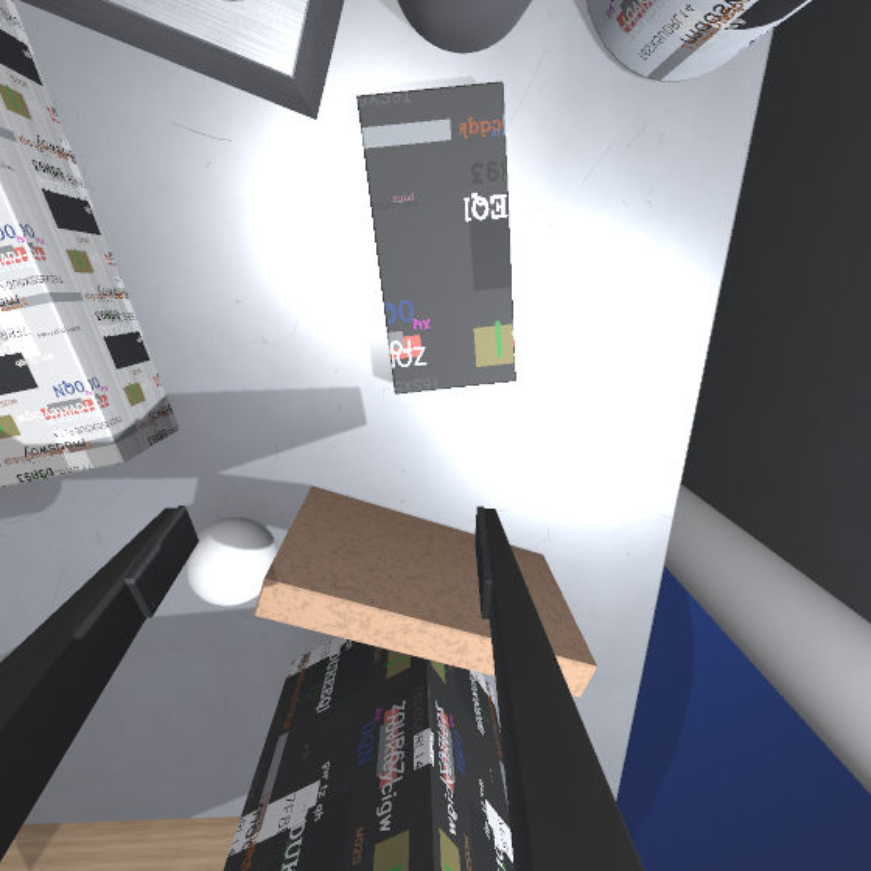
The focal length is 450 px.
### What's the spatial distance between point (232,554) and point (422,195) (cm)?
16.4

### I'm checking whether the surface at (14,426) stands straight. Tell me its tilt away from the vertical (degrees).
90

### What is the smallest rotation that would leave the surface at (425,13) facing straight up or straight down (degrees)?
84

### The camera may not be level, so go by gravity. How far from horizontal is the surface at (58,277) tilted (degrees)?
90

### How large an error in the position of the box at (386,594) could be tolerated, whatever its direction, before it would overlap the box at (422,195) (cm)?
6.1

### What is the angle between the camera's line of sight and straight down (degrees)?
18

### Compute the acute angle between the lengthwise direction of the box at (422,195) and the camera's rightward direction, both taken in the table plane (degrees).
84

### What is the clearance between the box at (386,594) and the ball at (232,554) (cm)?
1.2

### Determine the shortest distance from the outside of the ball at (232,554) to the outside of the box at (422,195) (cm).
9.0

